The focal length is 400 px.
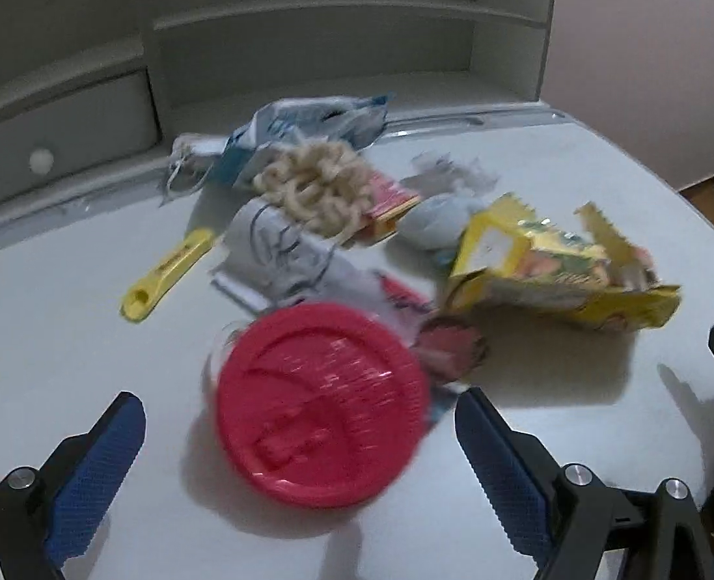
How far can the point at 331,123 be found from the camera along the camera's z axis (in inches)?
11.01

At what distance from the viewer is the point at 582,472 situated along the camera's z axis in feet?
0.232

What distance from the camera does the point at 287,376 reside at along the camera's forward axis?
137mm

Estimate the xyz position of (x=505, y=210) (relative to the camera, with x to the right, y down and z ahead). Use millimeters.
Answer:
(91, -47, 230)

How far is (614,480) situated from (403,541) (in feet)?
0.363

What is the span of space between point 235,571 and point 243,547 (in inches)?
0.43

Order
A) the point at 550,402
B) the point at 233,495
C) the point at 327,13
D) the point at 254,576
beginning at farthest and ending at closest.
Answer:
the point at 327,13 → the point at 550,402 → the point at 233,495 → the point at 254,576

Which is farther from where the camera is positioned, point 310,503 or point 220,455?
point 220,455

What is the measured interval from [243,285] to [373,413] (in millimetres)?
122

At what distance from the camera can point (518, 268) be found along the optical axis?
0.214 m

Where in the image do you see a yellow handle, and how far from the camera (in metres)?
[167, 285], 0.213 metres

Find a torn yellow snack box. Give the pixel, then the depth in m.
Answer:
(556,271), 0.218 m

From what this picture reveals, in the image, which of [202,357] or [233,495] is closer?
[233,495]

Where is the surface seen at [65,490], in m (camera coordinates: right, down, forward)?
(-0.055, 0.041, 0.056)

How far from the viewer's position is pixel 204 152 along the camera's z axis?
0.273m

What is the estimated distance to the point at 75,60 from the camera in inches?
11.21

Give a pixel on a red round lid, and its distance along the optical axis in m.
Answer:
[323,406], 0.137 m

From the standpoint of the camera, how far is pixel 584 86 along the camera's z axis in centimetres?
78.9

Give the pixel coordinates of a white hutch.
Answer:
(190, 37)

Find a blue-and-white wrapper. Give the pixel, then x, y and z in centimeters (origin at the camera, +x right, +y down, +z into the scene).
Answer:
(294, 135), at (-3.9, -10.3, 25.1)

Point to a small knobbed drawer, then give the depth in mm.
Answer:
[52,146], 274 mm

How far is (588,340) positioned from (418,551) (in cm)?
15.4

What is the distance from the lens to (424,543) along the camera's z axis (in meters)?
0.136
